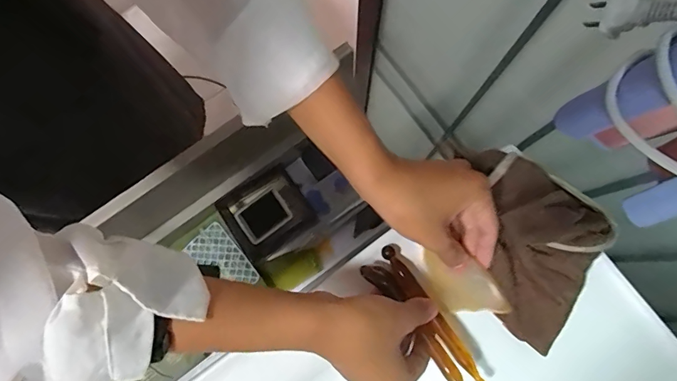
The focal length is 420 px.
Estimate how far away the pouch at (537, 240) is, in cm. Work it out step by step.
Edges: (457, 154), (605, 248)
Physical size ≈ 15.3 cm
Apparent size = √((605 − 457)² + (248 − 154)²) = 175 px
Depth = focal length × physical size / apparent size = 420 × 15.3 / 175 = 36.7 cm
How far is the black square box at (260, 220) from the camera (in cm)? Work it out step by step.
Edges: (232, 235), (300, 190)
Physical size ≈ 11.7 cm
Apparent size = √((300 − 232)² + (235 − 190)²) = 82 px
Depth = focal length × physical size / apparent size = 420 × 11.7 / 82 = 59.9 cm
